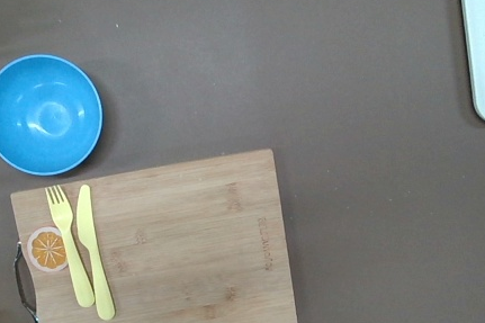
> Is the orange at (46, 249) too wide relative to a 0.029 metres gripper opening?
Yes.
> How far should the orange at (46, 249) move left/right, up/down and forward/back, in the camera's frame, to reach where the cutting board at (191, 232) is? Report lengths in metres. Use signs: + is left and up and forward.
[-0.18, 0.02, 0.00]
